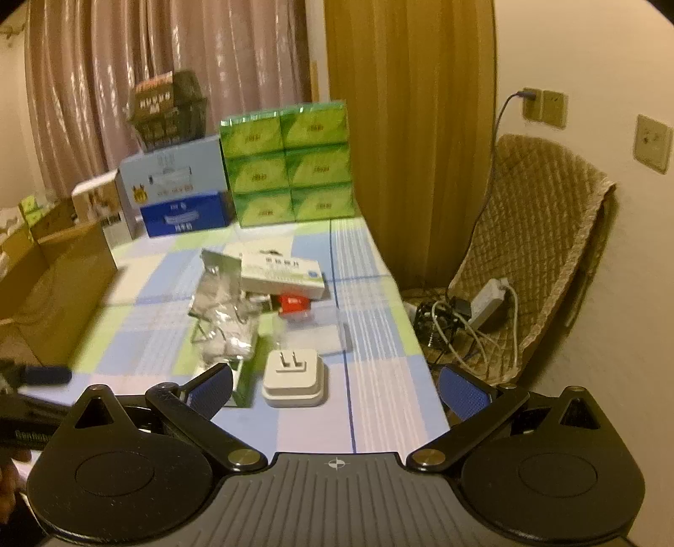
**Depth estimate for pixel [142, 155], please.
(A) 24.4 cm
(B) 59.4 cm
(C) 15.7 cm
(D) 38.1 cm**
(B) 59.4 cm

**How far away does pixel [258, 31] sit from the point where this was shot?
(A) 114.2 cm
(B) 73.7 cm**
(A) 114.2 cm

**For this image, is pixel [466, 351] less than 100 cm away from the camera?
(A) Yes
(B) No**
(A) Yes

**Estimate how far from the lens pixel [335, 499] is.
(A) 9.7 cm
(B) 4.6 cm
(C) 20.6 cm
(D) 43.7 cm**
(B) 4.6 cm

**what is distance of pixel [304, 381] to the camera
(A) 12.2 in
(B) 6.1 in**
(A) 12.2 in

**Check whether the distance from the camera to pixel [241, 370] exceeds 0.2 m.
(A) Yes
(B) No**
(A) Yes

